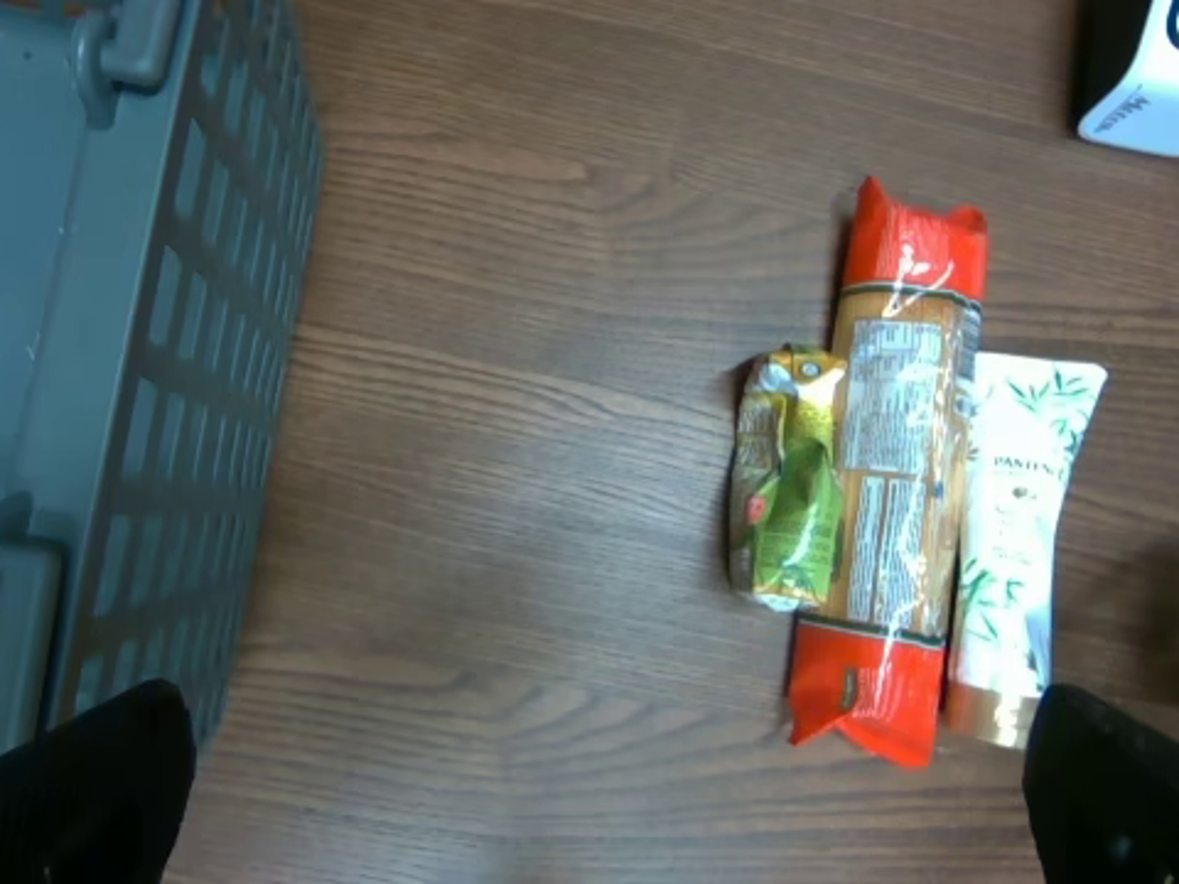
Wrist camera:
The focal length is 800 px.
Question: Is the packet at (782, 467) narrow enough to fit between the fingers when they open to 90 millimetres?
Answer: Yes

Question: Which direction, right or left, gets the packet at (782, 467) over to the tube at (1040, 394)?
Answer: Right

